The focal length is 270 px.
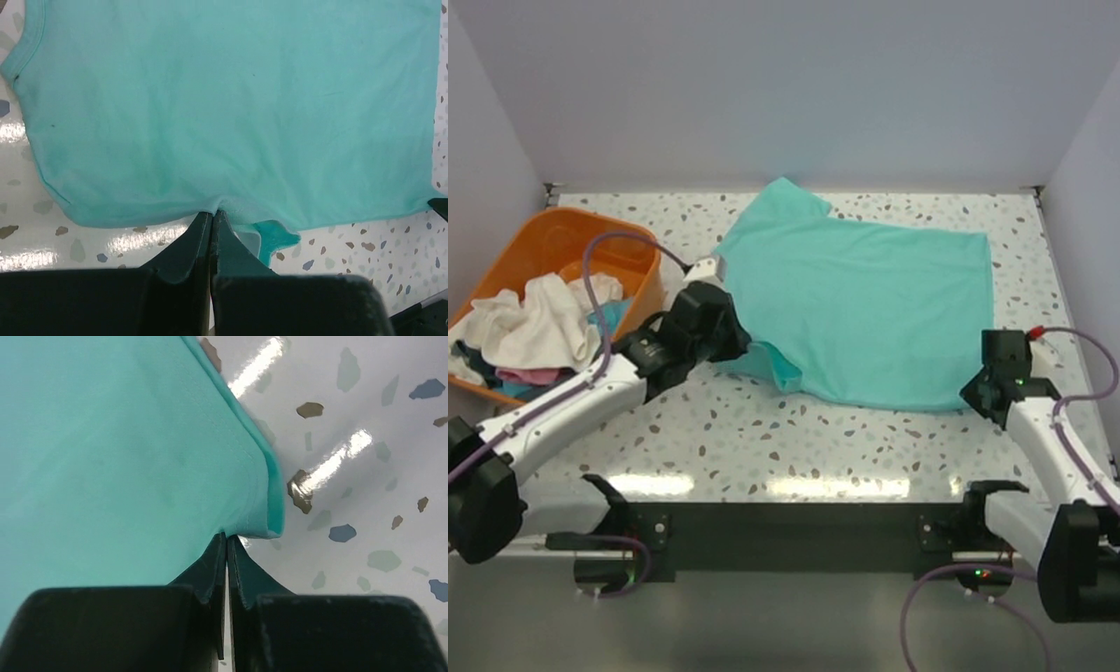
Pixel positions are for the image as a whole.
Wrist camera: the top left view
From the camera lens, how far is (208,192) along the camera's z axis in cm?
29.4

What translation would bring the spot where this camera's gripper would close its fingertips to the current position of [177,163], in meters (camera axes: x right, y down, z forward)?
(-0.044, -0.031, 0.130)

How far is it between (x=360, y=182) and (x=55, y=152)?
37.8cm

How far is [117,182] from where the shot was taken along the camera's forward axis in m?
0.254

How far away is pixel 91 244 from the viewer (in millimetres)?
246

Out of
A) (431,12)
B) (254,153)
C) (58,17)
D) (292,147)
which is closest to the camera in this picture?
(58,17)

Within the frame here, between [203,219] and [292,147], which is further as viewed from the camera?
[292,147]

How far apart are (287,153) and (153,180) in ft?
0.540

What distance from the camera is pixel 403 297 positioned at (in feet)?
1.444

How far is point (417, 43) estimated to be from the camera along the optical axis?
0.443m

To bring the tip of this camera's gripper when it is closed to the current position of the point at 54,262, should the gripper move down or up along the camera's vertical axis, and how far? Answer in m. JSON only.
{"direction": "down", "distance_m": 0.055}

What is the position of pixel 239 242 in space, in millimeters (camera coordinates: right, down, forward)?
(4, 26, 96)

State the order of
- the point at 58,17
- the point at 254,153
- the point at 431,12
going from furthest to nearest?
the point at 431,12, the point at 254,153, the point at 58,17

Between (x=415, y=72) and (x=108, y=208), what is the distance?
0.500 m

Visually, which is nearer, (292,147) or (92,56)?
(92,56)

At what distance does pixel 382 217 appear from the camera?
1.360ft

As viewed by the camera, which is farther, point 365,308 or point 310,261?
point 310,261

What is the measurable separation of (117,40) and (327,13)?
0.895 ft

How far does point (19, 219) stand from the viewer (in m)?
0.223

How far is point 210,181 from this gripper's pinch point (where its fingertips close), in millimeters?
146

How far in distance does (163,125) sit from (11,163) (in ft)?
0.425

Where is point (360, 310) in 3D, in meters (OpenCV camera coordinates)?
(0.015, 0.016, 0.031)

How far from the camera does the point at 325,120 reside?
36.1cm

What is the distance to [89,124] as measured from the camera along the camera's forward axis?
0.243 meters

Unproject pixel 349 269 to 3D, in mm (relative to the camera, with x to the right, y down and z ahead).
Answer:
(173, 142, 386)

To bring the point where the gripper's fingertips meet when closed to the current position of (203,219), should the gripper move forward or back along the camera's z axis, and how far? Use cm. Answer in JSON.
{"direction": "back", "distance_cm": 2.3}

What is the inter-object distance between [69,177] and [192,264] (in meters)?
0.207
